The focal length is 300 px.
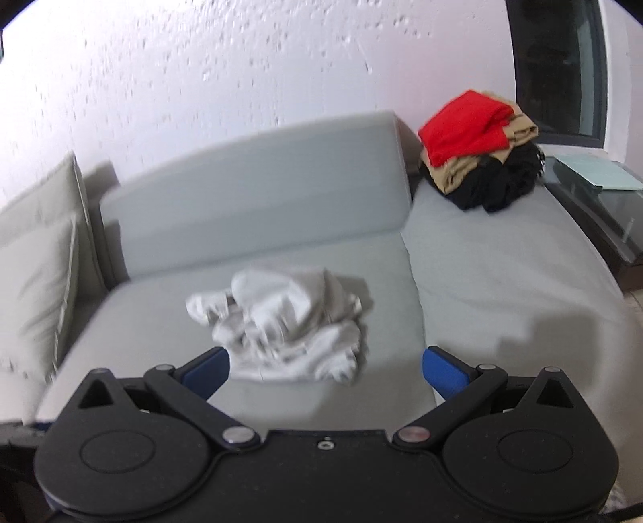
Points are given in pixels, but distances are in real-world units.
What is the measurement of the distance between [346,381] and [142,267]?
2.281 feet

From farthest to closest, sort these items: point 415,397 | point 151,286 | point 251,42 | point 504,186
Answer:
point 151,286, point 251,42, point 504,186, point 415,397

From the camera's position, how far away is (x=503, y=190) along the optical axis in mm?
450

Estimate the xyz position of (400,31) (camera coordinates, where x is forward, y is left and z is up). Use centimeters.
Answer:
(51.0, -16.0, 59.3)

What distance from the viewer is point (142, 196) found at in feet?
2.23

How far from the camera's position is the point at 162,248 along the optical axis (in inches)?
28.06

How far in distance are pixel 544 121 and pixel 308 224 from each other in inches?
31.91

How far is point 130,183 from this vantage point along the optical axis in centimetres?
70.1

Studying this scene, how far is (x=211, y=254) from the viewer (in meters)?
0.70

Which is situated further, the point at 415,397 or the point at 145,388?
the point at 415,397

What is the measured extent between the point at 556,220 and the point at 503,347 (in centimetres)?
27.4

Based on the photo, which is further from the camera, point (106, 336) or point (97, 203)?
point (97, 203)

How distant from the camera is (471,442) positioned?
0.05 meters

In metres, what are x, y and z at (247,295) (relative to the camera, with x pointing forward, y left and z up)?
(0.409, 0.120, -0.019)

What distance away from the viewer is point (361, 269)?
562 millimetres

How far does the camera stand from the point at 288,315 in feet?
1.28

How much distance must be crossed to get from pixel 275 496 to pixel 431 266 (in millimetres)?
503

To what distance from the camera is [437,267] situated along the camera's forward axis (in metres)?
0.49

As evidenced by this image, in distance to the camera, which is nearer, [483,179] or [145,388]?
[145,388]

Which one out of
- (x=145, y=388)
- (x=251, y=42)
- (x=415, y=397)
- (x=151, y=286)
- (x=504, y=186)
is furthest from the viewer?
(x=151, y=286)

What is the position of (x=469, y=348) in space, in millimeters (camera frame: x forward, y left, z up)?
(361, -180, -87)

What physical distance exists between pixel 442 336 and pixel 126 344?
2.063ft

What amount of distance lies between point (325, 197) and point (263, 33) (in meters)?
0.45
